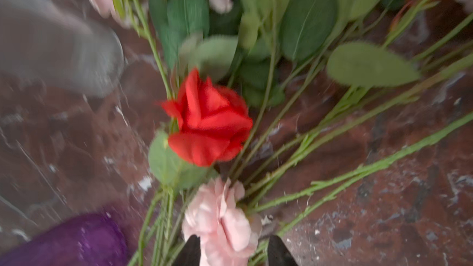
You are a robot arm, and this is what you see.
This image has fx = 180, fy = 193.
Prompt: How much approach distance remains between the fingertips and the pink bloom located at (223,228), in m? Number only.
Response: 0.041

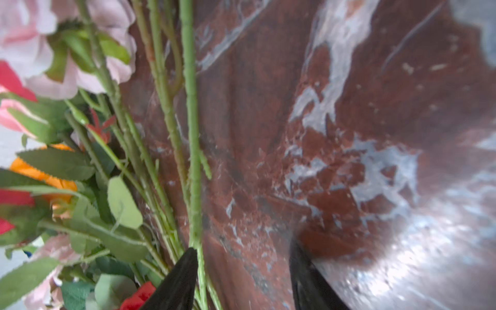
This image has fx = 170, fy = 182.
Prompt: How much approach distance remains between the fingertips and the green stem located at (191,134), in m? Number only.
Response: 0.038

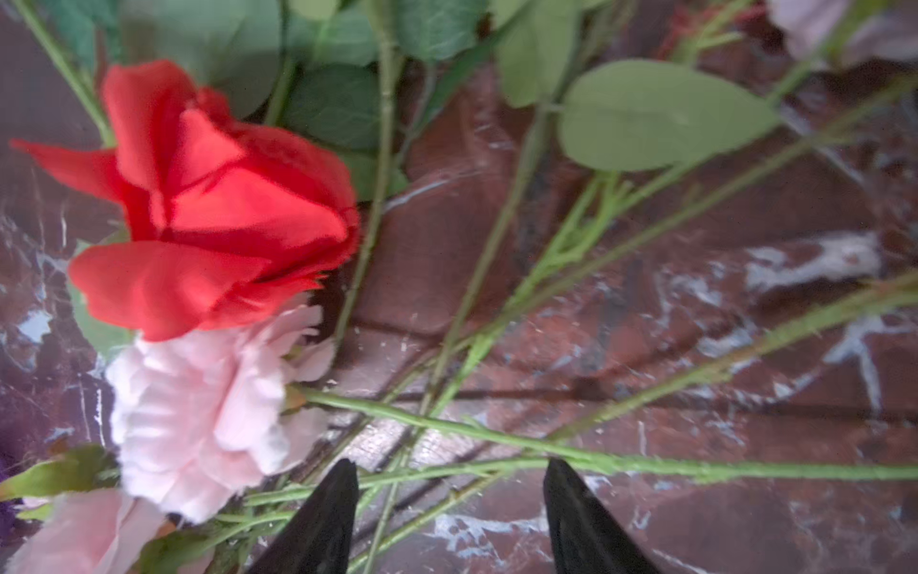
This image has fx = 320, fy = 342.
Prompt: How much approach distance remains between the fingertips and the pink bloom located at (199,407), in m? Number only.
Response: 0.015

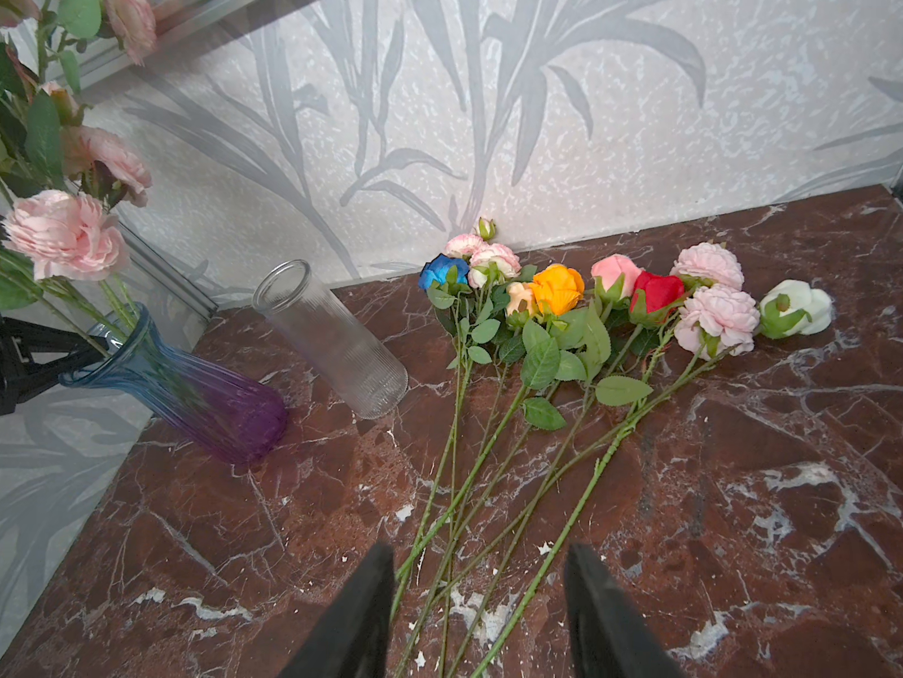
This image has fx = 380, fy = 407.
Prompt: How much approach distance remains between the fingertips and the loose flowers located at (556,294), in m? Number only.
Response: 0.380

